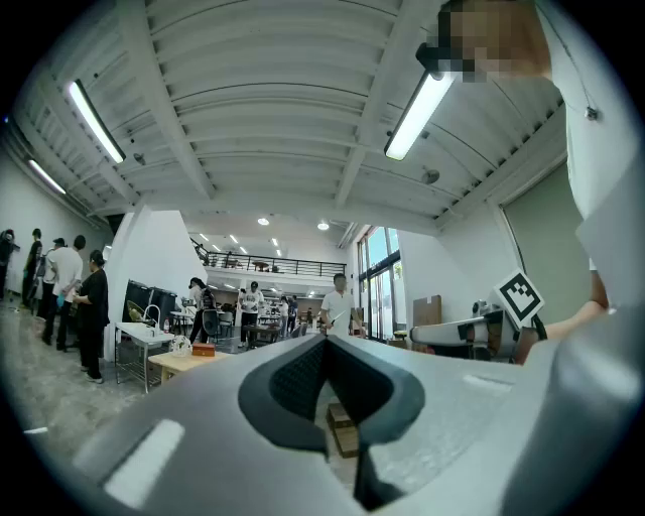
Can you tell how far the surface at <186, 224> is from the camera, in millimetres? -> 6660 millimetres
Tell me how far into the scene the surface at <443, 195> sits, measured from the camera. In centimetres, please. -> 179.0 centimetres
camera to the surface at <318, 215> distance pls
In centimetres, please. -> 213.2 centimetres
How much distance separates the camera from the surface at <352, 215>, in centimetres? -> 210.1 centimetres
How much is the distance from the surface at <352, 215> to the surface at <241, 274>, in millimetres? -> 6123 millimetres
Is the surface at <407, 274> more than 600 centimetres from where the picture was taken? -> No
